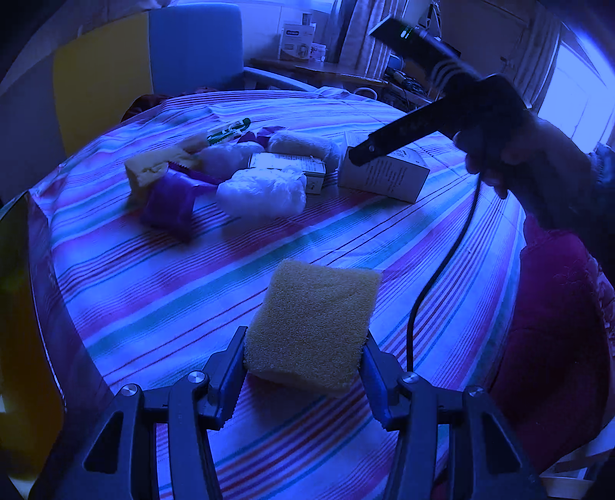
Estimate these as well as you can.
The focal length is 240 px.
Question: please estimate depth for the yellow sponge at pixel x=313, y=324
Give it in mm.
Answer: 107 mm

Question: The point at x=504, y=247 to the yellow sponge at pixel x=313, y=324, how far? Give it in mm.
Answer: 325 mm

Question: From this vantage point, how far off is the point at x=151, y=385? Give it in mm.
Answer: 106 mm

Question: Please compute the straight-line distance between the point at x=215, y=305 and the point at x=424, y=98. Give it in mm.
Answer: 1940 mm

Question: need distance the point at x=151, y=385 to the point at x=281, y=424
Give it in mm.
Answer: 79 mm

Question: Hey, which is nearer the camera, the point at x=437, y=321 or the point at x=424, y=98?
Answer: The point at x=437, y=321

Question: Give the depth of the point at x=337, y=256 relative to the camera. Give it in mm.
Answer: 188 mm

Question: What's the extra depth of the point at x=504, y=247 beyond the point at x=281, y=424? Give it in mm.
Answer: 139 mm

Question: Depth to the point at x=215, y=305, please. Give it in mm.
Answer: 147 mm

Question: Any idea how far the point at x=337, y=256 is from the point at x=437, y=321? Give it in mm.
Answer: 98 mm

